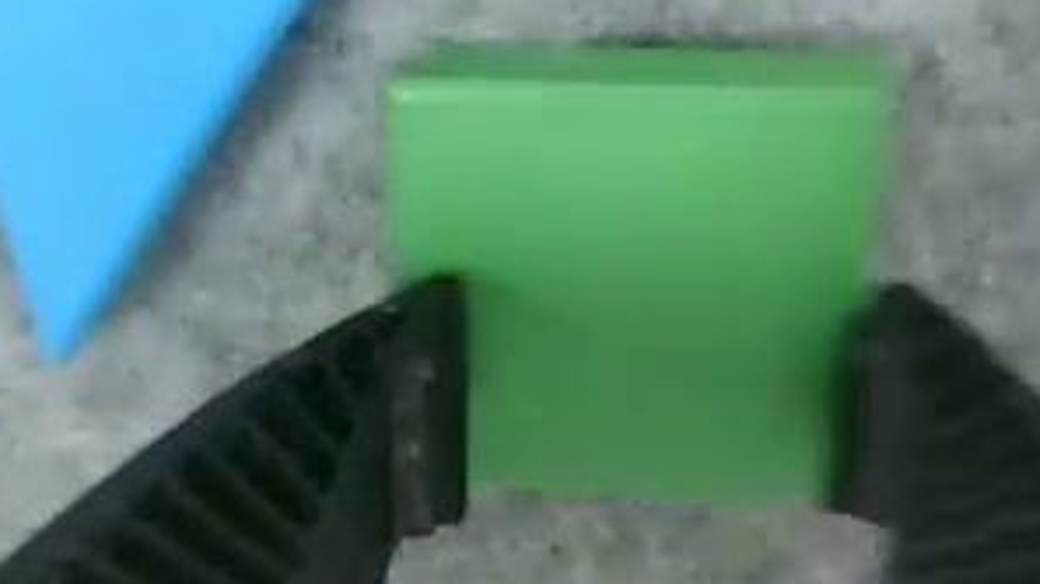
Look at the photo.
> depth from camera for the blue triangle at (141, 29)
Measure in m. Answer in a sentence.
The range from the camera to the blue triangle at (141, 29) is 0.105 meters.
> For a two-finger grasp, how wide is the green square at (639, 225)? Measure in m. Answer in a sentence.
The width across the green square at (639, 225) works out to 0.035 meters.
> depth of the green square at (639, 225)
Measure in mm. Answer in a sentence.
The green square at (639, 225) sits 112 millimeters from the camera.
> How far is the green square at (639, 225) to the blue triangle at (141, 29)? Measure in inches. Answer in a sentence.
Measured point to point, the green square at (639, 225) and the blue triangle at (141, 29) are 1.4 inches apart.
